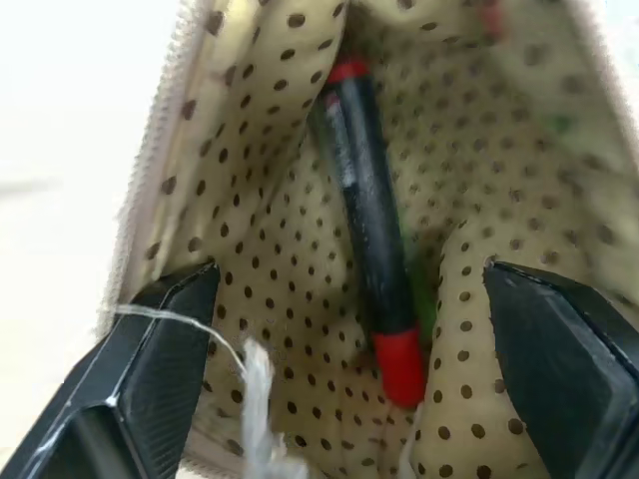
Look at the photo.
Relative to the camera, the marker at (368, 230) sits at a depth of 0.149 m.
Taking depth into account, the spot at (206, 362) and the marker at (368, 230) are 0.082 m apart.
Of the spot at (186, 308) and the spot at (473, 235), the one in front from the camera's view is the spot at (186, 308).
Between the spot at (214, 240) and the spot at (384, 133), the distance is 0.090 m.
